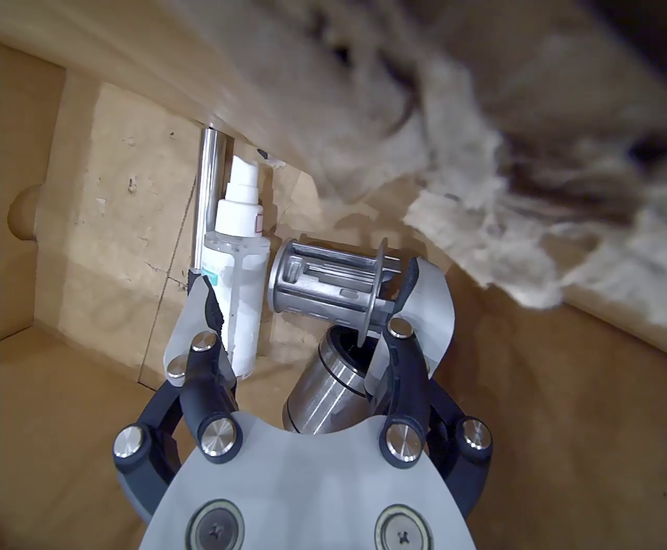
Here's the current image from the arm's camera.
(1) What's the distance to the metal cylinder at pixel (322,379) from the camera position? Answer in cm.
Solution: It's about 14.6 cm away.
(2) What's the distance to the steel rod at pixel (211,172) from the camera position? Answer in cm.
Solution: It's about 14.9 cm away.
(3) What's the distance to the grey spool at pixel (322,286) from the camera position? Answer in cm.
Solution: It's about 12.7 cm away.
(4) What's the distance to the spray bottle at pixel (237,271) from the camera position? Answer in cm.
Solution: It's about 14.0 cm away.
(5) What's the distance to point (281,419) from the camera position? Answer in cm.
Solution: It's about 20.6 cm away.
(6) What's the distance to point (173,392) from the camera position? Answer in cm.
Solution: It's about 8.1 cm away.
